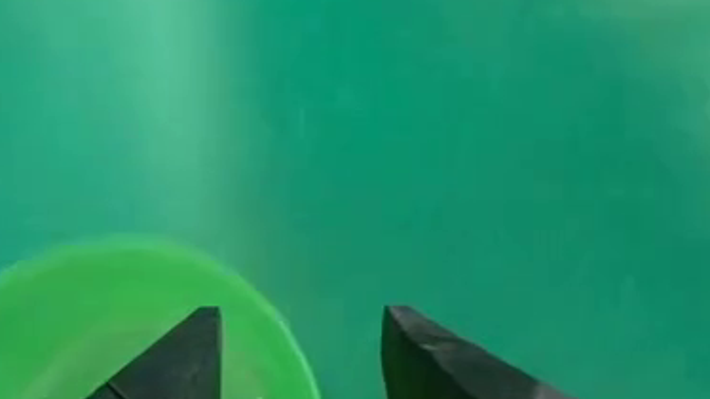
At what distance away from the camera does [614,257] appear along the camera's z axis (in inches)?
9.42

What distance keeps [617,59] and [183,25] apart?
191 mm

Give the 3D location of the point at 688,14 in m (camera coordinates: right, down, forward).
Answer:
(0.139, -0.078, 0.291)

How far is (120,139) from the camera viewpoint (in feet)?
0.844

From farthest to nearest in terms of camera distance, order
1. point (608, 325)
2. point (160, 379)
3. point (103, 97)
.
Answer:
point (103, 97) → point (608, 325) → point (160, 379)

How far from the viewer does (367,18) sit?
289 millimetres

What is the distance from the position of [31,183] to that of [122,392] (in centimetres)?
21.2

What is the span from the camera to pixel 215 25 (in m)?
0.286

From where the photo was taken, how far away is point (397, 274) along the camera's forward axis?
23.3 centimetres

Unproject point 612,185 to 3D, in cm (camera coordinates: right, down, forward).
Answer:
(9.6, -0.5, 25.3)

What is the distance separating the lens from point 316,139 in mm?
260

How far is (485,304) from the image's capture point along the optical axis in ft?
0.752

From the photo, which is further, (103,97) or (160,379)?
(103,97)

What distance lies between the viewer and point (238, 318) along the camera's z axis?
0.630ft

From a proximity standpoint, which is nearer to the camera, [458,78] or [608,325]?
[608,325]

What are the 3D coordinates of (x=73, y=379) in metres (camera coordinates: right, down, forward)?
(-0.100, 0.064, 0.202)

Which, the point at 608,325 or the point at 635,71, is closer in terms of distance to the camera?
the point at 608,325

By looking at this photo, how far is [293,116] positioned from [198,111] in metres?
0.042

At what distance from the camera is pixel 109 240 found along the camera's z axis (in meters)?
0.236

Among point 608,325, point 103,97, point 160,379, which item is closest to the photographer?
point 160,379

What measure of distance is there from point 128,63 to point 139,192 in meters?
0.069

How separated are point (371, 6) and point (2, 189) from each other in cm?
18.4

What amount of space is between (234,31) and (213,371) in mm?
227
